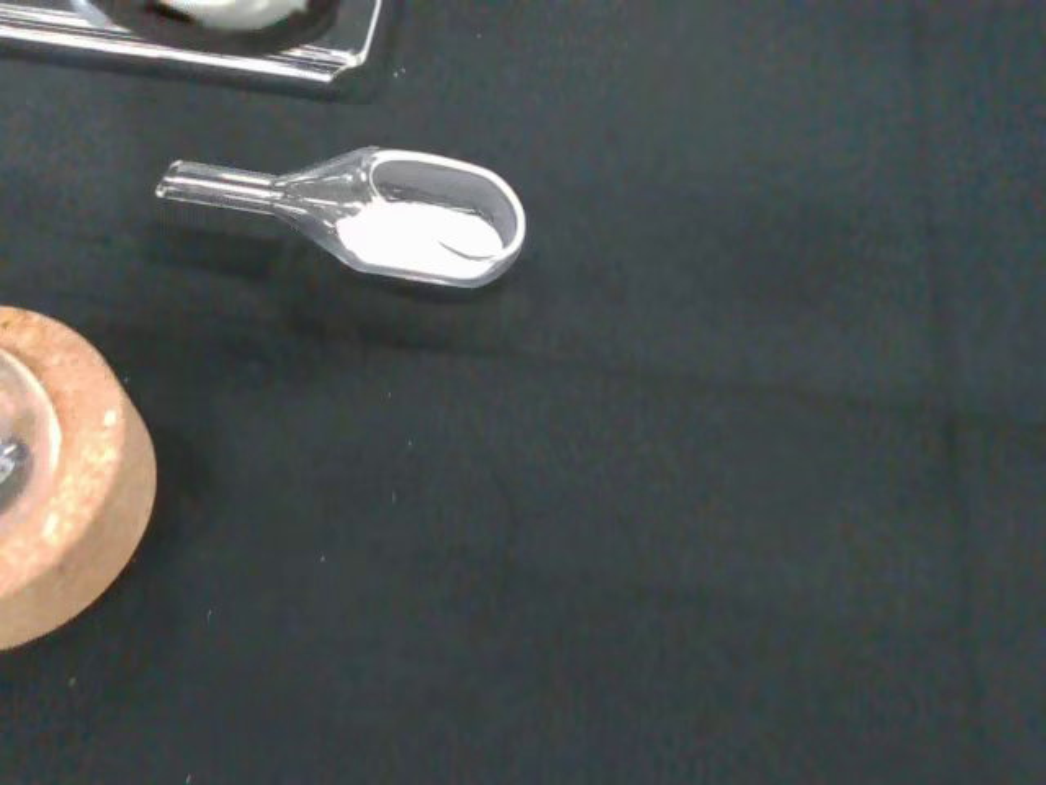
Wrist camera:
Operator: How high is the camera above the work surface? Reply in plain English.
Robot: The lens's height over the work surface is 24.6 cm.
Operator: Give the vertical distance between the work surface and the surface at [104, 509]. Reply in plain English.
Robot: Measured up from the work surface, the surface at [104, 509] is at 2.7 cm.
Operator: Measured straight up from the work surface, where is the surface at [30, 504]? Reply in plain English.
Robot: Relative to the work surface, the height of the surface at [30, 504] is 3.0 cm.
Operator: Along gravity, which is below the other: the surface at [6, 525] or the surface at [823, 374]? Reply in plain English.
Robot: The one that's lower is the surface at [823, 374].
